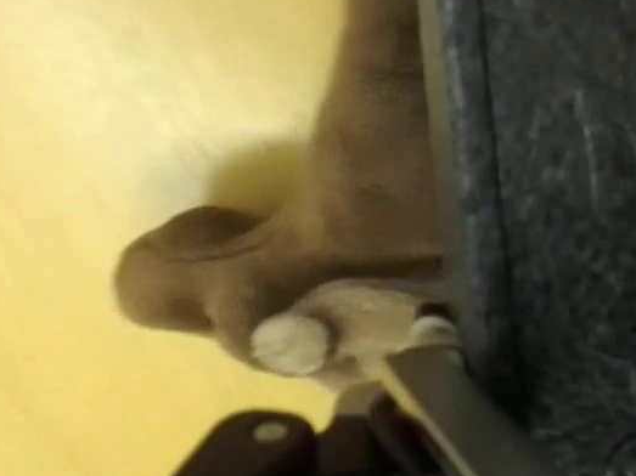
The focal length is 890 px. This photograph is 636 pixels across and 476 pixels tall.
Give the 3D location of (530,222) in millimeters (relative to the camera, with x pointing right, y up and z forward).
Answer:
(32, 2, 132)

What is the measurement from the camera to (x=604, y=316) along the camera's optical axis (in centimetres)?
13.1

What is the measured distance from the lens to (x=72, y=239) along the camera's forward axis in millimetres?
350

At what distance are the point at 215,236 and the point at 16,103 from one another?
9.6 cm

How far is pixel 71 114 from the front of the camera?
321 mm

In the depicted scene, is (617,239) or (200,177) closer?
(617,239)

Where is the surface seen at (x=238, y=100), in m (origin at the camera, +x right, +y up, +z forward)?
(-0.025, 0.044, 0.292)

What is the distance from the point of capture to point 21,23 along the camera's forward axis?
0.310 m

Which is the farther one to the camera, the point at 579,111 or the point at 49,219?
the point at 49,219

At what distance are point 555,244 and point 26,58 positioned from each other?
235 millimetres

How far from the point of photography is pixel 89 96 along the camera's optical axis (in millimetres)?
315

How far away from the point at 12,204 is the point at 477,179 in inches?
10.19

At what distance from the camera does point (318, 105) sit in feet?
0.926

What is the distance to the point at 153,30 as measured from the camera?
0.292 meters

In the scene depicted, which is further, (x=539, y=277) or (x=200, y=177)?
(x=200, y=177)

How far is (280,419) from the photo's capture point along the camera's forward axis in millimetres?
119

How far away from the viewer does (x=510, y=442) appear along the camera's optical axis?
0.341ft

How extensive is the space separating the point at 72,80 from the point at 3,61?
2.6cm

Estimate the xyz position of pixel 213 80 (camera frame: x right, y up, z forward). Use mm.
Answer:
(-33, 51, 292)

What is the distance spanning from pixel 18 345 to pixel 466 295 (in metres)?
0.293
